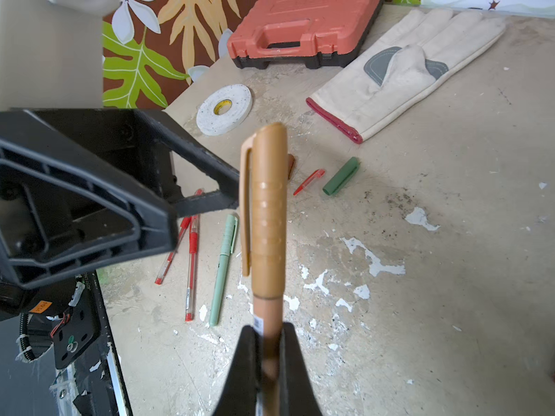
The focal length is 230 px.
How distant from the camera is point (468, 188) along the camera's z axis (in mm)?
266

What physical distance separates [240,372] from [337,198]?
25.9 cm

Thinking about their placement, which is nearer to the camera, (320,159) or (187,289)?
(187,289)

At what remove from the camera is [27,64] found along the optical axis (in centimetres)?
9.3

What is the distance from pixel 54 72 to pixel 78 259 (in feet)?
0.268

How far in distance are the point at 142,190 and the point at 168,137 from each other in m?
0.057

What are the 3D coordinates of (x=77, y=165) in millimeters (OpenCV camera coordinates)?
(-68, -13, 74)

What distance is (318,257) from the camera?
0.917 ft

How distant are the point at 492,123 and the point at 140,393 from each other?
51.0cm

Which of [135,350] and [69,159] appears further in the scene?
[135,350]

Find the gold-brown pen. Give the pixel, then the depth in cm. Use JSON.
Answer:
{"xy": [264, 305], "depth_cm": 8.5}

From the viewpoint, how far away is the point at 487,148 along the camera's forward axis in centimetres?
27.9

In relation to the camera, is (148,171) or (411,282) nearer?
(148,171)

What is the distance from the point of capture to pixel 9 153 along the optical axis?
0.074m

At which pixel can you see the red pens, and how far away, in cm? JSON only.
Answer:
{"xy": [191, 266], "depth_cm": 31.8}

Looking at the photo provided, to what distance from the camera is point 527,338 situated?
0.202 m

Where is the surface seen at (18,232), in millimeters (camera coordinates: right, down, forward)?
(-104, 9, 86)

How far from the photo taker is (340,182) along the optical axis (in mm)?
305

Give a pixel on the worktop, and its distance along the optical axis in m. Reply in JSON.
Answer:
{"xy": [434, 288], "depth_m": 0.233}

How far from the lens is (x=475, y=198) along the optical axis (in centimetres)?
25.9

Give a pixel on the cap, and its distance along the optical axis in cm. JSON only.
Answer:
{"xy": [268, 201], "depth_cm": 8.0}
